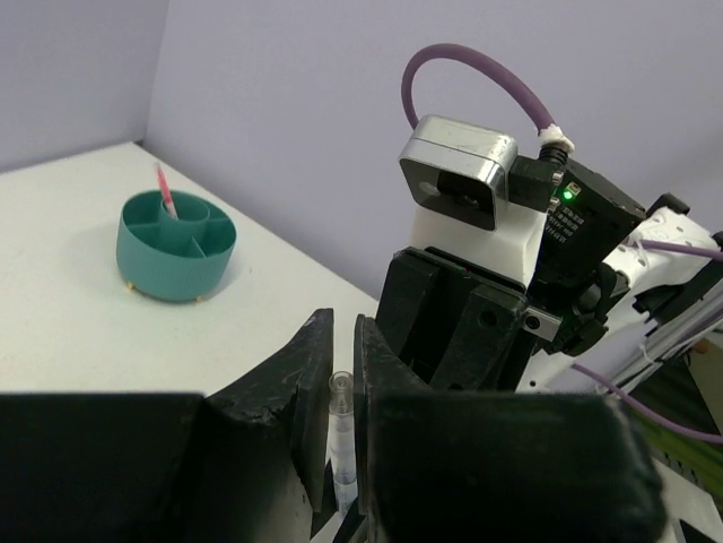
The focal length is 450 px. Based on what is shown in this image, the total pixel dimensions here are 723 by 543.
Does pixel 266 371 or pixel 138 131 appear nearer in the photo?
pixel 266 371

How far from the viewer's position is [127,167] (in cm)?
78.7

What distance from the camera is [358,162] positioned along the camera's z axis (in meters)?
0.76

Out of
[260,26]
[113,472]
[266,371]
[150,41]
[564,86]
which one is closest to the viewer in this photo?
[113,472]

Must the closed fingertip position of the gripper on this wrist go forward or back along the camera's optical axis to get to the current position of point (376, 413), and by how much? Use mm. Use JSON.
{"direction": "back", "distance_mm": 116}

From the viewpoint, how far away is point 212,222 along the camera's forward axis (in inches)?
24.43

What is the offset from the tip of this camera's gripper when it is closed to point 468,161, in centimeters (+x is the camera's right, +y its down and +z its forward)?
(4.5, -5.8, 1.1)

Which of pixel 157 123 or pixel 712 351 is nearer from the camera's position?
pixel 157 123

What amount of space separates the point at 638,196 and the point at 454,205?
586mm

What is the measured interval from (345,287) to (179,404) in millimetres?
774

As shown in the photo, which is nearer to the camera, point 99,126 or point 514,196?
point 514,196

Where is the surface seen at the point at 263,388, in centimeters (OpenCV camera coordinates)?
(-1.8, 2.1, 8.3)

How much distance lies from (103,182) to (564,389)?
885 millimetres

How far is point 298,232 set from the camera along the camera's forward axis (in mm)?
865

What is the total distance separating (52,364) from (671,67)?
81.4 centimetres

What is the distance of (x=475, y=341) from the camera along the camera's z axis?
17.7 centimetres

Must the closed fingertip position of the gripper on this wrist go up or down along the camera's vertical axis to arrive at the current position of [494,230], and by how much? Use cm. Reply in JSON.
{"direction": "up", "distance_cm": 3.5}

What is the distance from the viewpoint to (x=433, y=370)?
0.685 feet

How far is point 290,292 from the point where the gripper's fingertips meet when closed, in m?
0.59

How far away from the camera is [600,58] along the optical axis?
580 mm

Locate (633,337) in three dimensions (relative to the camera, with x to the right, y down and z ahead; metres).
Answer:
(0.448, 0.102, 0.724)

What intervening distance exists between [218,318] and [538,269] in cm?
48.6

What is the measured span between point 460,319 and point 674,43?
1.934 ft

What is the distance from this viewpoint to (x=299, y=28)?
0.70m

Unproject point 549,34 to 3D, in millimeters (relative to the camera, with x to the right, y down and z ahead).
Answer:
(252, -323, 589)

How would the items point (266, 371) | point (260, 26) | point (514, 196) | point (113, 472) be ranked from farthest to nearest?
1. point (260, 26)
2. point (514, 196)
3. point (266, 371)
4. point (113, 472)

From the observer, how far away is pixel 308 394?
8.1cm
